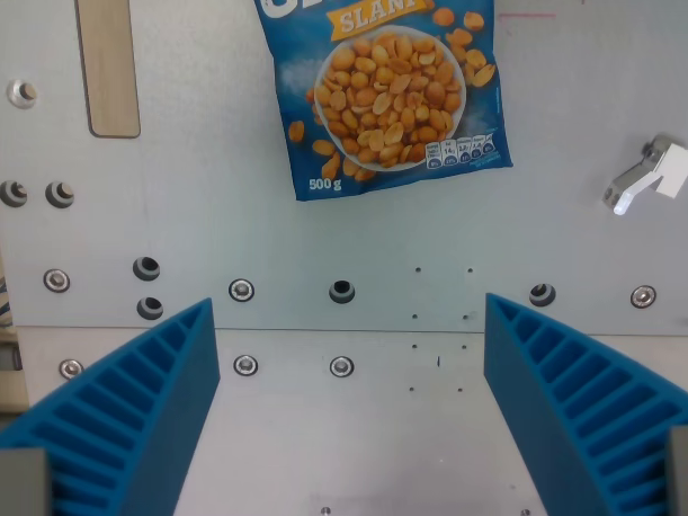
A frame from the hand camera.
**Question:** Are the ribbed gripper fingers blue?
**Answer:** Yes, they are blue.

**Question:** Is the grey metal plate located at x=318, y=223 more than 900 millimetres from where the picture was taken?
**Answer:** No

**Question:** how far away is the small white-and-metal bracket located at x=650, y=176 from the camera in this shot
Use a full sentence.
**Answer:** The camera is separated from the small white-and-metal bracket located at x=650, y=176 by 366 millimetres.

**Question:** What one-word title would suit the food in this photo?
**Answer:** Peanuts

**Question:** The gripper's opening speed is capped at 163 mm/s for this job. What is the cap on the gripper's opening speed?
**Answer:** 163 mm/s

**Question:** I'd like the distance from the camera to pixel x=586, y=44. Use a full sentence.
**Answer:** The distance from the camera to pixel x=586, y=44 is 352 millimetres.

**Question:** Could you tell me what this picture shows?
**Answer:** A robot gripper's blue ribbed fingers are seen over a pale metal work surface with holes and fasteners, with a blue bag of peanuts near the top.

